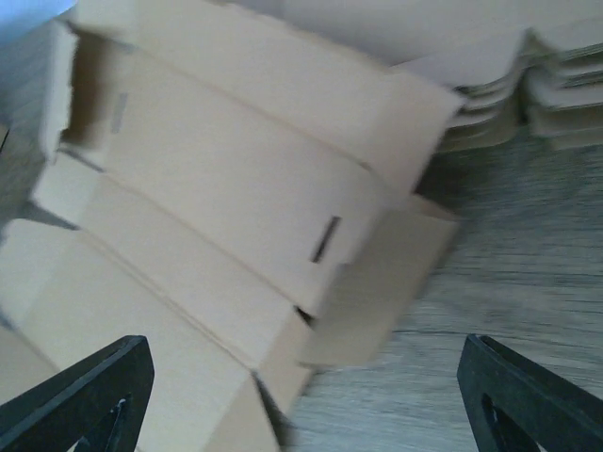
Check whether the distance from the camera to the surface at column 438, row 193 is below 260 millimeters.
yes
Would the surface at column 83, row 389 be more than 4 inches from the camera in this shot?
no
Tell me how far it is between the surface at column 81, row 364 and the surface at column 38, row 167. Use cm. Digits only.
43.4
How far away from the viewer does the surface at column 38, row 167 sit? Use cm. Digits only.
41.3
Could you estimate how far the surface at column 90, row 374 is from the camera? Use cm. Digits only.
7.0
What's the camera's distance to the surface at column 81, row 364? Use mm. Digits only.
73
